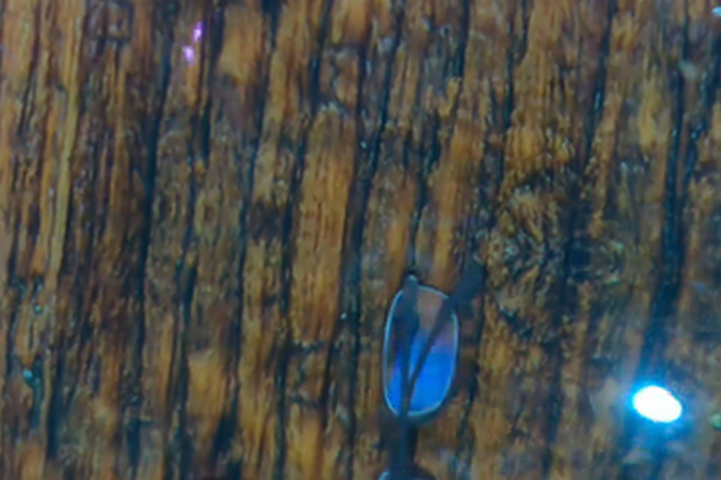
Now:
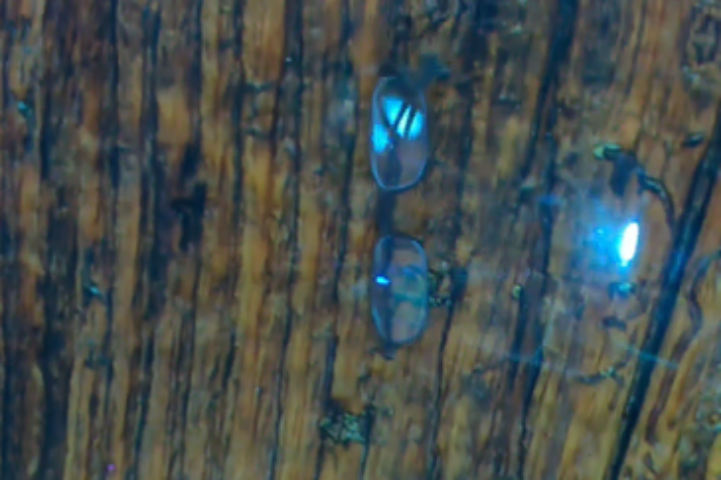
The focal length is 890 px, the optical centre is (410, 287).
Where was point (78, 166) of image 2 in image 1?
[89, 442]
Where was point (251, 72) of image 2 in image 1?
[300, 330]
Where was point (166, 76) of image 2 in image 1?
[200, 336]
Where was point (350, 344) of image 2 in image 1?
out of view
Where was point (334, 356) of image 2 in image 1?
out of view
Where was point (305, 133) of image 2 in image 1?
[361, 400]
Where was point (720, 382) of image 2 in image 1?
out of view
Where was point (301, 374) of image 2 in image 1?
out of view
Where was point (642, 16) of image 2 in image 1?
out of view
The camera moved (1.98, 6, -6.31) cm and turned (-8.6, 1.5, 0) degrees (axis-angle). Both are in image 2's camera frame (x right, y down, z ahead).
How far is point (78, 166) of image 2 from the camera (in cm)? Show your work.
Match in image 1: (89, 442)
Lens distortion: small
Corrected for the turn = (89, 442) rotated by (8.6, -1.5, 0) degrees = (67, 308)
Shift in y = 308 − 166 = 142 px
Pixels from centre = 308 − 287 = 21 px
Depth = (focal length × move down − pixels from centre × move ahead) ÷ shift = (890 × 6 − 21 × (-6.31)) ÷ 142 = (5340 − (-132.51)) ÷ 142 = 5472.51 ÷ 142 = 38.5 cm
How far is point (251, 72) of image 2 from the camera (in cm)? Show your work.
Match in image 1: (300, 330)
Lens distortion: small
Corrected for the turn = (300, 330) rotated by (8.6, -1.5, 0) degrees = (276, 196)
Shift in y = 196 − 72 = 124 px
Pixels from centre = 196 − 287 = -91 px
Depth = (focal length × move down − pixels from centre × move ahead) ÷ shift = (890 × 6 − (-91) × (-6.31)) ÷ 124 = (5340 − 574.21) ÷ 124 = 4765.79 ÷ 124 = 38.4 cm
